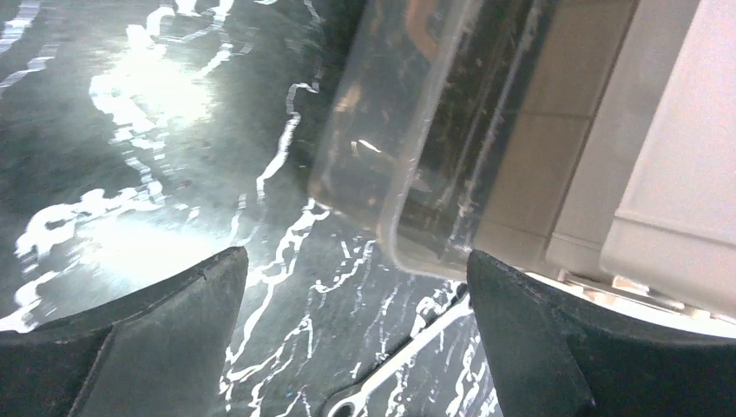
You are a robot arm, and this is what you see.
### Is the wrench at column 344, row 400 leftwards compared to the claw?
Yes.

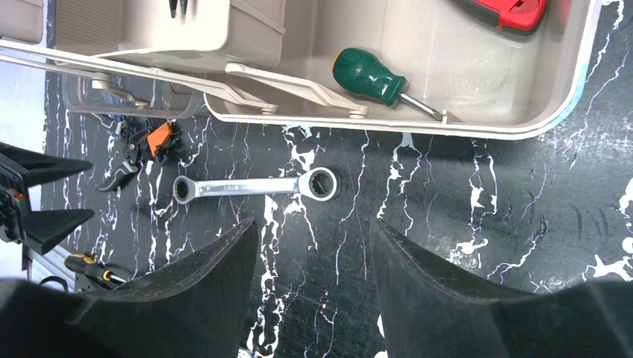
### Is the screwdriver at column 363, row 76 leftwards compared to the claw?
No.

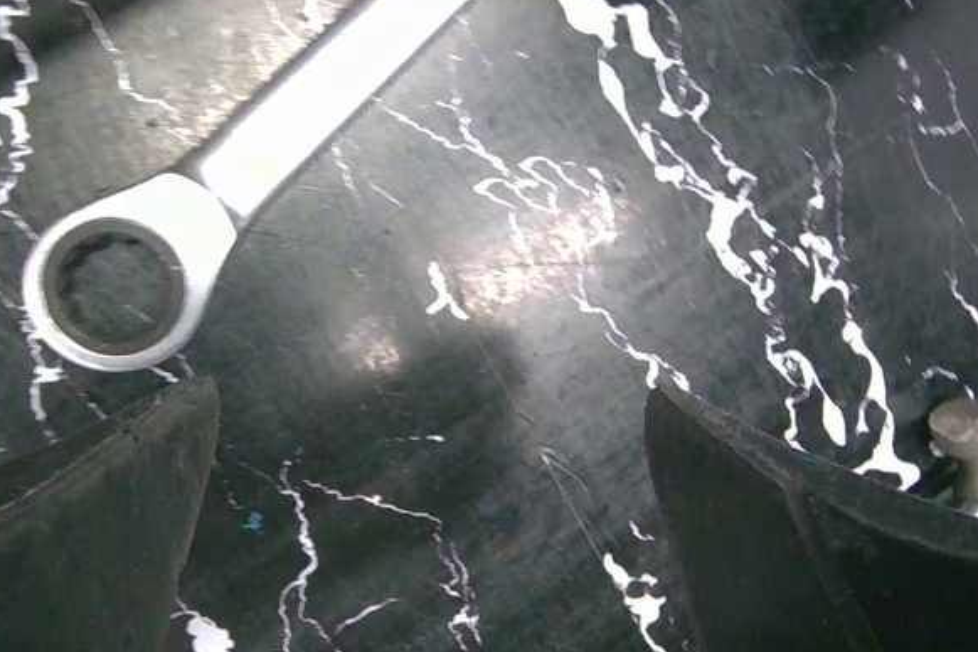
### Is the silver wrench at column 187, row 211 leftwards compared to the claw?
Yes.

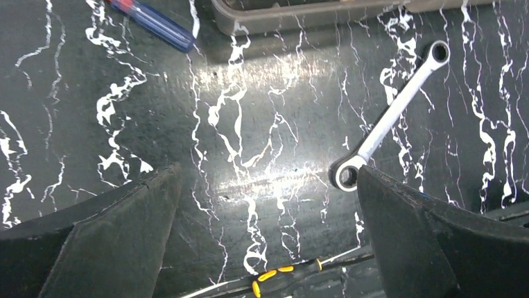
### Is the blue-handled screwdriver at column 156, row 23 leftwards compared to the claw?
Yes.

